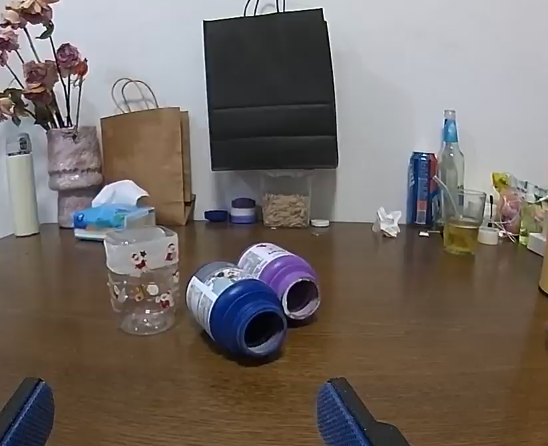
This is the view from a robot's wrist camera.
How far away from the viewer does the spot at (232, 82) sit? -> 775 mm
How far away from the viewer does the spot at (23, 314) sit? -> 377 mm
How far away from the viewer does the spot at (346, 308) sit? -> 427 mm
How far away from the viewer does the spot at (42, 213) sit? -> 956 mm
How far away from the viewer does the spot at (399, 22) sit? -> 836 mm
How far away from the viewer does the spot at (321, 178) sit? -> 919 mm
